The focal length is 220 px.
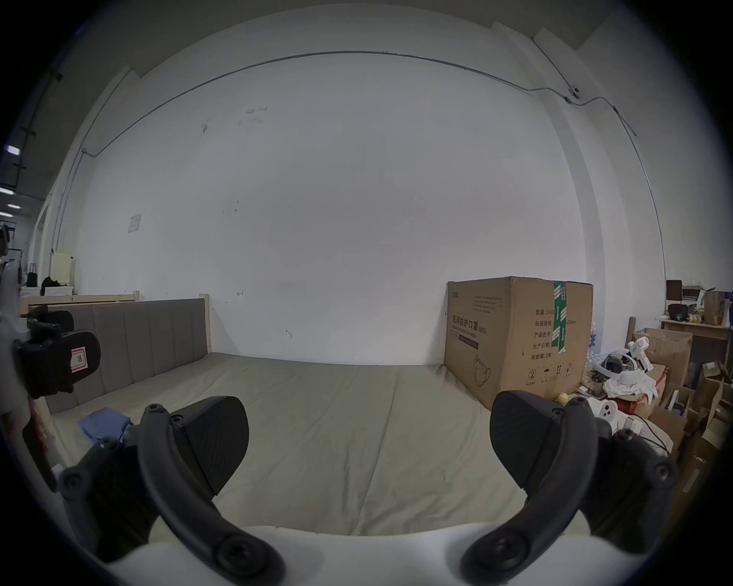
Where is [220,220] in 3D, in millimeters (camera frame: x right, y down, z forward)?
(-990, -496, 1205)

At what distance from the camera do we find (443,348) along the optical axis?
1.24 m

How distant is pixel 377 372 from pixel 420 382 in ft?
0.78

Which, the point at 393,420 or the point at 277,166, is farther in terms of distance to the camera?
the point at 277,166

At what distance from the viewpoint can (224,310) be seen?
1.21 m

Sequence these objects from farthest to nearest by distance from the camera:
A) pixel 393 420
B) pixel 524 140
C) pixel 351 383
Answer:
pixel 524 140, pixel 351 383, pixel 393 420

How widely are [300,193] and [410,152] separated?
75.9 cm

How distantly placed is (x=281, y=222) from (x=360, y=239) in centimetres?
49.5

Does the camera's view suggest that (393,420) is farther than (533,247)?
No

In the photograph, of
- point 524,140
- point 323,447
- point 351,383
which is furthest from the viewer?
point 524,140

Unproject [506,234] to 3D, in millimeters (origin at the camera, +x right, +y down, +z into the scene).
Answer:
(944, -397, 1230)

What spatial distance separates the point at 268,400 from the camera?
0.70 metres

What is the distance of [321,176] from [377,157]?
1.237 feet

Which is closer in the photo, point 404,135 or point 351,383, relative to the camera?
point 351,383

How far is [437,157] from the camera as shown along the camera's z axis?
1.21 metres

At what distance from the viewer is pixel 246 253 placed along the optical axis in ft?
3.98

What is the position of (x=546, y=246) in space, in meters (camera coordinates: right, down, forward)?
(1.350, -0.354, 1.233)

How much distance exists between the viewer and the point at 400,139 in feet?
3.97

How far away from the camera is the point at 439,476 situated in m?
0.37

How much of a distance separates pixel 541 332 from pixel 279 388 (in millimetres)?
1056

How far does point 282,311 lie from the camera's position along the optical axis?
48.03 inches

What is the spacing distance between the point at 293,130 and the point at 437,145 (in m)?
1.01

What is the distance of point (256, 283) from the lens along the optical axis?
3.987ft
